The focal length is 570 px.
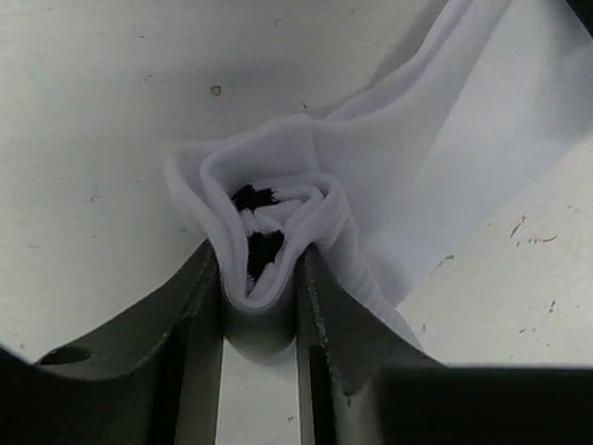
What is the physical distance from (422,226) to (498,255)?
1.67 inches

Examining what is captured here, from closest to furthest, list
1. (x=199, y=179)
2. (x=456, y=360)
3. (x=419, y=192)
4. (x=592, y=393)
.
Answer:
1. (x=592, y=393)
2. (x=199, y=179)
3. (x=419, y=192)
4. (x=456, y=360)

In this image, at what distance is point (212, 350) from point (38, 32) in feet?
0.255

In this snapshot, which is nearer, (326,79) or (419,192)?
(326,79)

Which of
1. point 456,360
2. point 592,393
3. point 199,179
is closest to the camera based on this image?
point 592,393

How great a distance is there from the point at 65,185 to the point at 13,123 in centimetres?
1.9

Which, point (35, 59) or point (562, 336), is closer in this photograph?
point (35, 59)

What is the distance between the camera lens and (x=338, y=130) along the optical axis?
0.150 meters

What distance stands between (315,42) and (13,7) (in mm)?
70

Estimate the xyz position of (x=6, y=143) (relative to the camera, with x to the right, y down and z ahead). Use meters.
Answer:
(-0.067, -0.018, 0.127)

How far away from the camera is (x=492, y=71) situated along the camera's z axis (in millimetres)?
162

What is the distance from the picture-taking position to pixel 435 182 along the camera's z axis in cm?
17.5

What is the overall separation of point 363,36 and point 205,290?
80 millimetres

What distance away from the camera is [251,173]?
0.494ft

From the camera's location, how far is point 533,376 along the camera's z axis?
0.034 m

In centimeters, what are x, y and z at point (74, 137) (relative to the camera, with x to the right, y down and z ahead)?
(-5.3, -2.0, 13.2)

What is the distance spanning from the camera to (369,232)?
176mm

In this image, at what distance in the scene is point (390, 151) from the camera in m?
0.160

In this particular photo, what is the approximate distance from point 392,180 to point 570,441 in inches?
5.40

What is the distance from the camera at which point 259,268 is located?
5.82 inches

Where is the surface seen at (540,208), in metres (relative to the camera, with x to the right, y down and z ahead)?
(0.087, -0.005, 0.203)

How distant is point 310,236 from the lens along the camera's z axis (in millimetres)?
151

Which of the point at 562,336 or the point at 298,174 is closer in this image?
the point at 298,174
